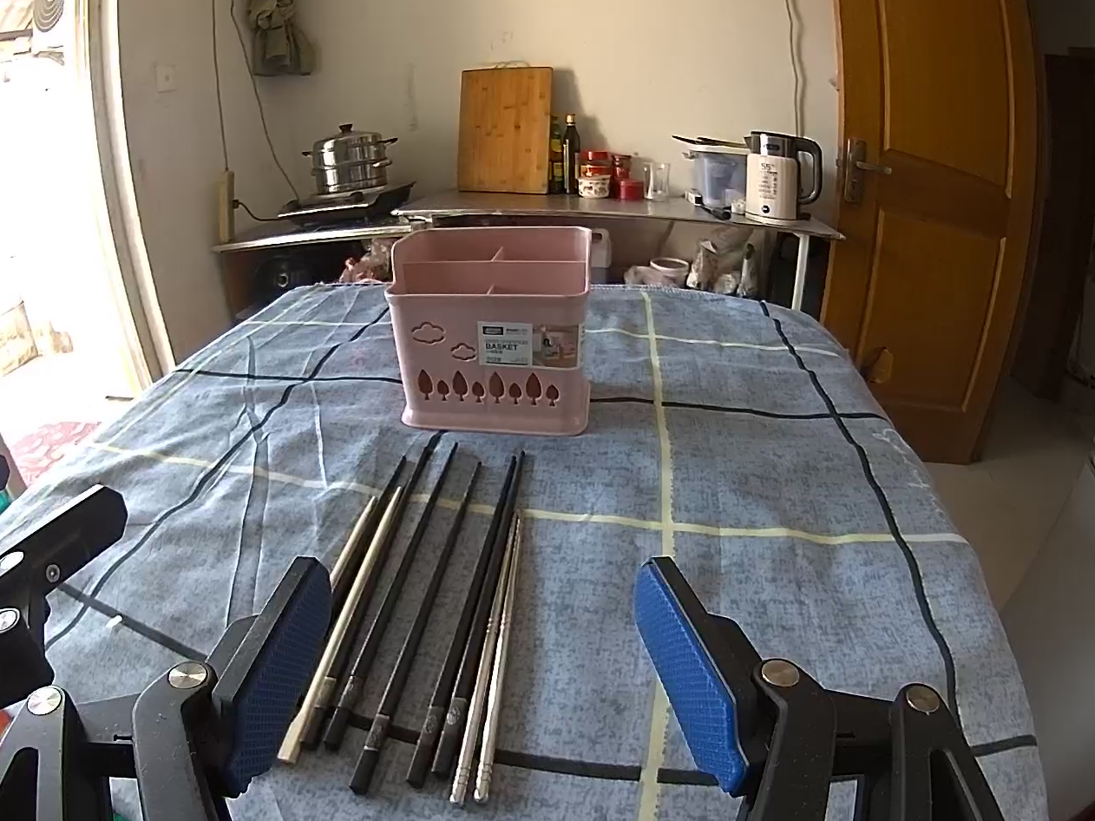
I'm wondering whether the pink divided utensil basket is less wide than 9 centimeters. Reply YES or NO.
NO
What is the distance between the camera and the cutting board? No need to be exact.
150 centimeters
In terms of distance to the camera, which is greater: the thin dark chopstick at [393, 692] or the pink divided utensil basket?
The pink divided utensil basket
